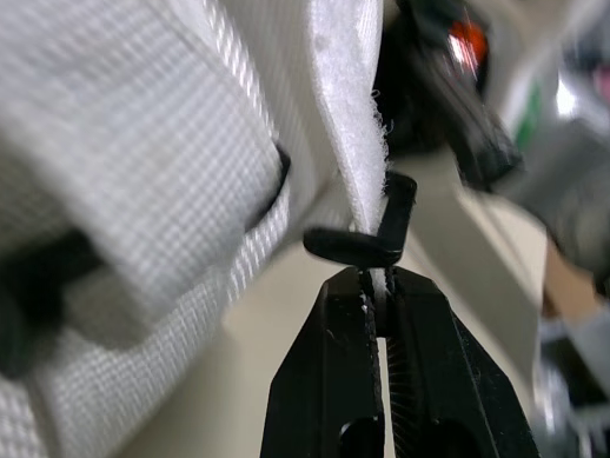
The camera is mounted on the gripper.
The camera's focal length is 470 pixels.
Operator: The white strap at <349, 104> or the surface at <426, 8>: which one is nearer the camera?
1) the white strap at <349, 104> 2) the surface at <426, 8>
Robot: 1) the white strap at <349, 104>
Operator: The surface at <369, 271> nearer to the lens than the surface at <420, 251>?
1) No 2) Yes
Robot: 2) Yes
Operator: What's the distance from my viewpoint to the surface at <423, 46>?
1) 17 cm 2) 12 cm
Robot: 2) 12 cm
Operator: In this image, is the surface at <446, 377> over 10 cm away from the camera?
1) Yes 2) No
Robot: 2) No
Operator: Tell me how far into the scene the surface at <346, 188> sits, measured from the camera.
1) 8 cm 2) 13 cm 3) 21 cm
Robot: 1) 8 cm
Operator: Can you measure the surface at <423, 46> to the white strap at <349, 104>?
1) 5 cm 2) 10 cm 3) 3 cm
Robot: 1) 5 cm
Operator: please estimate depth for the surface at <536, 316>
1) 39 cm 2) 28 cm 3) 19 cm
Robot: 2) 28 cm
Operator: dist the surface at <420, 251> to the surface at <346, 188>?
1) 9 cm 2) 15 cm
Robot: 2) 15 cm
